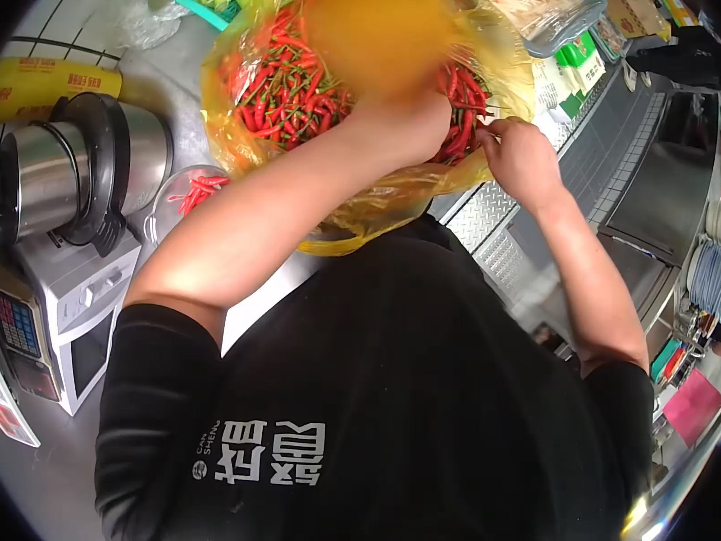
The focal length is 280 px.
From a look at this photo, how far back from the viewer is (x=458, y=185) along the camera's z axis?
1.009ft

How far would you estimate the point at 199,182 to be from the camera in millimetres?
332

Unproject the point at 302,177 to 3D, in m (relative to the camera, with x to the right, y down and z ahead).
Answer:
(-0.043, -0.069, 0.195)

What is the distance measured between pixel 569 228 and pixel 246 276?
0.316 m

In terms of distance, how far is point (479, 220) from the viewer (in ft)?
4.035

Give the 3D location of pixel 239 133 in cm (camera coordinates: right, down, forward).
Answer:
(-13.4, -14.9, 25.5)

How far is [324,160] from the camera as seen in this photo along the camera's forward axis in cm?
19.6

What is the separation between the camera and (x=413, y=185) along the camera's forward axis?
0.984ft

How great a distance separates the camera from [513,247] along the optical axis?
1318 mm

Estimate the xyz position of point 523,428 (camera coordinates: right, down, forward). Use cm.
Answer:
(69.1, 67.9, 88.9)

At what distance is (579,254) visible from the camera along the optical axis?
0.740 feet

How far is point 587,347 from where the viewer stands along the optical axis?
0.750ft

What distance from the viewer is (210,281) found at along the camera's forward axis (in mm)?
191
